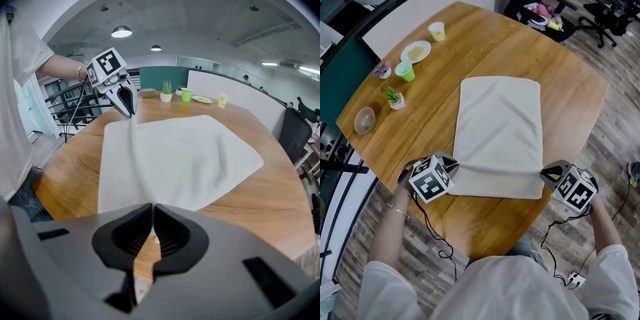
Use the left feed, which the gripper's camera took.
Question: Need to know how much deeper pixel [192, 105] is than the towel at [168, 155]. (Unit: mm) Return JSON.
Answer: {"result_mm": 267}

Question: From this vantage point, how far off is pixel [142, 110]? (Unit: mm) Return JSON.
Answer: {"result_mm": 419}

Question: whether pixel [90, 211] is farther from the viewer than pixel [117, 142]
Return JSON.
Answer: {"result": false}

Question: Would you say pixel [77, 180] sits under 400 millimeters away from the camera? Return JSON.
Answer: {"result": true}

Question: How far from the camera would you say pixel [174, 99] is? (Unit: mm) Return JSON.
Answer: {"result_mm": 562}

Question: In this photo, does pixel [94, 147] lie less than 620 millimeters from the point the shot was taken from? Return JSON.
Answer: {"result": true}

